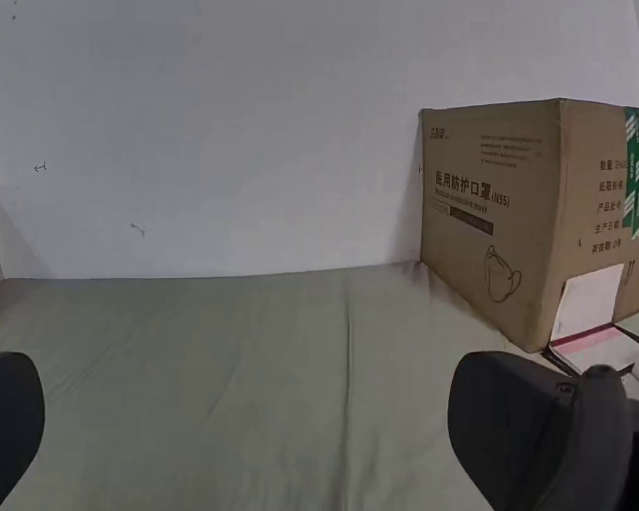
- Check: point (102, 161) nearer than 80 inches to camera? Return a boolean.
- true
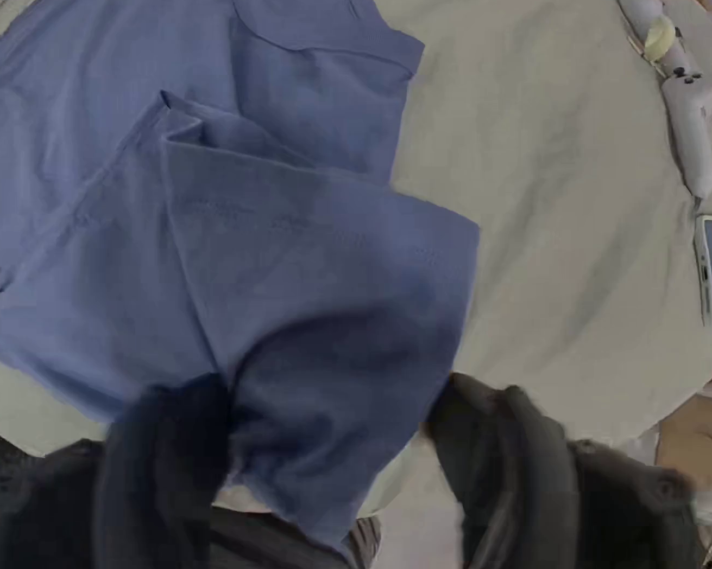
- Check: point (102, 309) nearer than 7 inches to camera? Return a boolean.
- true
